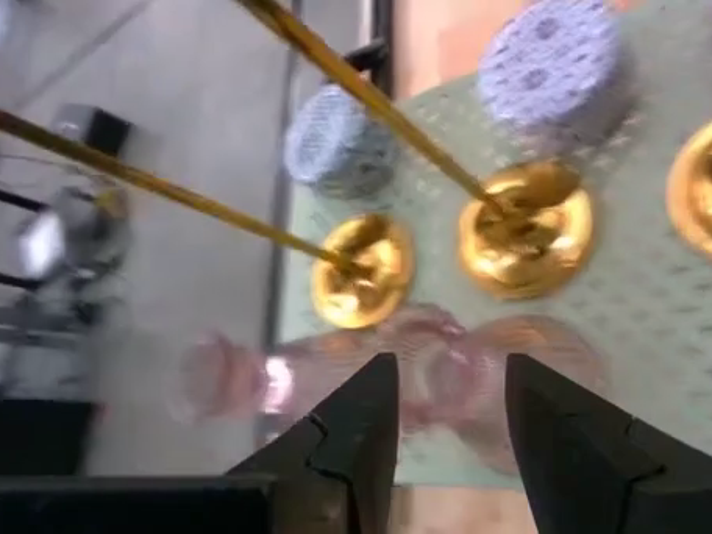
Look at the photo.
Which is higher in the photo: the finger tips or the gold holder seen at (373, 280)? The gold holder seen at (373, 280).
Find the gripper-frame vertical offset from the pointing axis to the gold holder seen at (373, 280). Down 3.4 cm.
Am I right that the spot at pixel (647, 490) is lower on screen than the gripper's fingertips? Yes.
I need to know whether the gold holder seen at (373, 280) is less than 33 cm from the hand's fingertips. Yes.
